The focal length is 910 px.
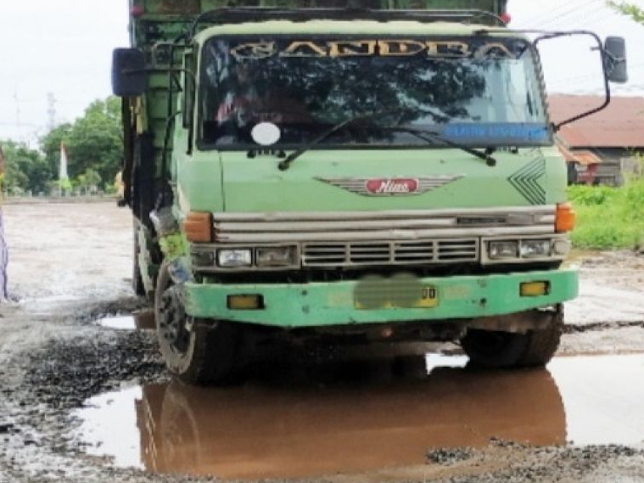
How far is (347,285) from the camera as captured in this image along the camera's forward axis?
491 cm

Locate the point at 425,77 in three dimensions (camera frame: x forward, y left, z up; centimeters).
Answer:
(544, -61, 97)

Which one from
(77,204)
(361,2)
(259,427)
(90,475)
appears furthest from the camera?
(77,204)

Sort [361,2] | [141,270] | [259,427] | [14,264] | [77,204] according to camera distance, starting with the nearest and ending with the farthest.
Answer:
[259,427] → [361,2] → [141,270] → [14,264] → [77,204]

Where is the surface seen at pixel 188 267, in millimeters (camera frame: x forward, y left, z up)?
(5181, 763, -151)

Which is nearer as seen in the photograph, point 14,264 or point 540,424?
point 540,424

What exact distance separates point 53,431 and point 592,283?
729 centimetres

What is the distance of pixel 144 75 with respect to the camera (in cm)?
555

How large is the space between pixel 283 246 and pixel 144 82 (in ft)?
4.92

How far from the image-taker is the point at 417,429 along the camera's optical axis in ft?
15.8

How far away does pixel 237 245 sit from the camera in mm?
4892

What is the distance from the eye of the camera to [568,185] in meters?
5.57

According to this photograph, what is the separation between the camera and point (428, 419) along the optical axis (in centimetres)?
500

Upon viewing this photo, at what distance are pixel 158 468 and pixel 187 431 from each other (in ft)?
1.93

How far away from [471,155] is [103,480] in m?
2.67

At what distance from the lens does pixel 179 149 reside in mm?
5470

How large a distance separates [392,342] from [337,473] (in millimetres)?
2141

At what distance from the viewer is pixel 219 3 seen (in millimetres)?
6738

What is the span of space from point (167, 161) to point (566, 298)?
283cm

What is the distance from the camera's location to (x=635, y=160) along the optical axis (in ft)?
116

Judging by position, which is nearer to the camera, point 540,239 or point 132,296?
point 540,239

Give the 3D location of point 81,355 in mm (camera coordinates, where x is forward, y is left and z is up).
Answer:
(6705, 1789, -848)
